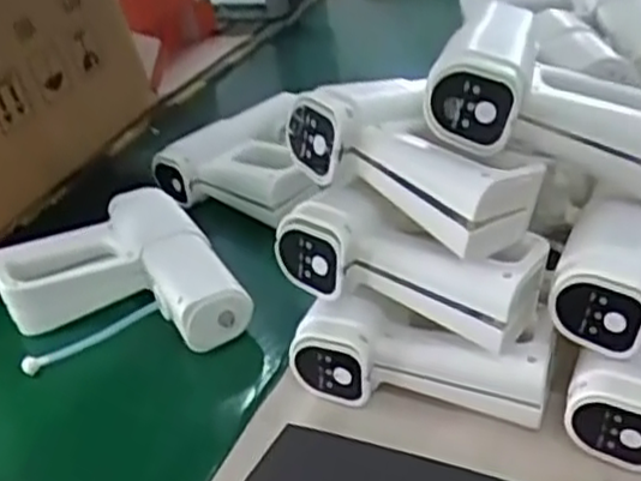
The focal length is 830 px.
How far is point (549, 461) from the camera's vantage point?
53.6 centimetres

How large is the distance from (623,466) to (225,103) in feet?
4.013

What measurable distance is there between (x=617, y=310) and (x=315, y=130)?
0.239 m

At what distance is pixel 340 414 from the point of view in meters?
0.584

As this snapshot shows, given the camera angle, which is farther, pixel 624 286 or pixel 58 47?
pixel 58 47

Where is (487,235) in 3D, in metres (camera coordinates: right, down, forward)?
(0.108, -0.003, 0.530)

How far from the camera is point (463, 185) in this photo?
50.8 cm

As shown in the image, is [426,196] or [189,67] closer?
[426,196]

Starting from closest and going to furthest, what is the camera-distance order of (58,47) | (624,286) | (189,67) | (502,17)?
(624,286)
(502,17)
(58,47)
(189,67)

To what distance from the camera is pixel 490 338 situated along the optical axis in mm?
536

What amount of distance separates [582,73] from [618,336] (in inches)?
7.79

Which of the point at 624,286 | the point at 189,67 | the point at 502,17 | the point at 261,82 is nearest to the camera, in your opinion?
the point at 624,286

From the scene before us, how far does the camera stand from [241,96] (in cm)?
159.0

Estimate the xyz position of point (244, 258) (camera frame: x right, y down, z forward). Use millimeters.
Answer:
(-79, 19, 866)

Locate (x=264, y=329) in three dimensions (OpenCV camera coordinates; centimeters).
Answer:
(-6.1, 9.7, 90.2)

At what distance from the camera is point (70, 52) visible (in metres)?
0.886

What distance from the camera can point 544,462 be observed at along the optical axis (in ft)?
1.748

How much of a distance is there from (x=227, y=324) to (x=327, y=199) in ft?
0.552

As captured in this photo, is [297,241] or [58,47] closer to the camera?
[297,241]

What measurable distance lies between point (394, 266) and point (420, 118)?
105 millimetres

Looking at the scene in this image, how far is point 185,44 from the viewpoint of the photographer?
1336 millimetres

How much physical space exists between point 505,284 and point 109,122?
0.585m

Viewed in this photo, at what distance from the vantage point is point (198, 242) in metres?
0.743
